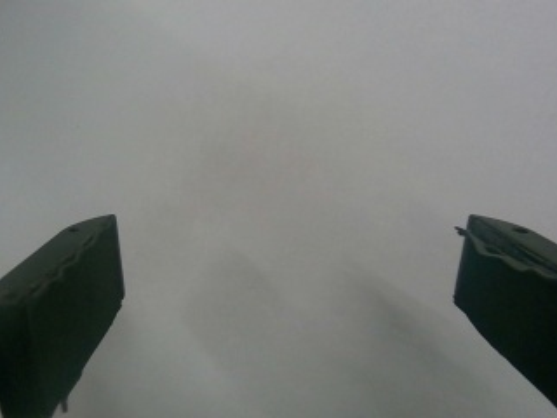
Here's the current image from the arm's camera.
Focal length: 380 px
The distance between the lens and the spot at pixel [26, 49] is 16.7 centimetres.
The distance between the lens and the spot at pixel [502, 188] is 14.3 centimetres.
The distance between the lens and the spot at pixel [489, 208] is 13.9 centimetres.
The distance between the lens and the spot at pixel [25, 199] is 13.1 centimetres.
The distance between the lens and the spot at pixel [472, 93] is 16.5 centimetres.
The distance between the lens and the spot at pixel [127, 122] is 15.0 centimetres.
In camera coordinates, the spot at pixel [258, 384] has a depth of 10.9 centimetres.
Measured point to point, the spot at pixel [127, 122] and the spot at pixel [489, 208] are 14.1 centimetres apart.
